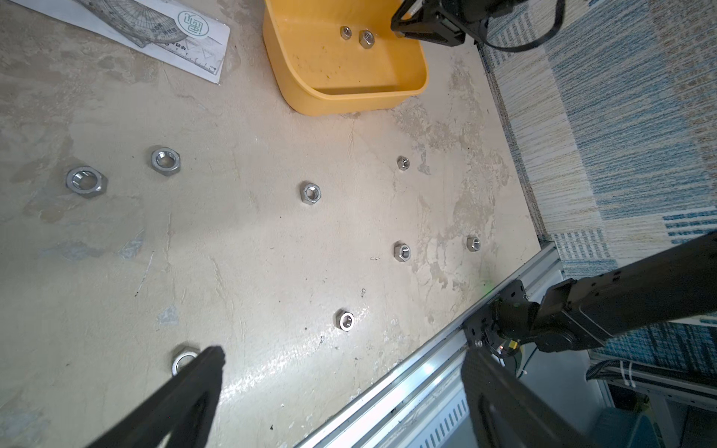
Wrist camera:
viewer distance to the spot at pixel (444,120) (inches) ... 20
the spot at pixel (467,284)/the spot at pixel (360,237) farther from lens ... spot at pixel (467,284)
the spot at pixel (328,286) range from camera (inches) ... 13
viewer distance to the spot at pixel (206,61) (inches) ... 12
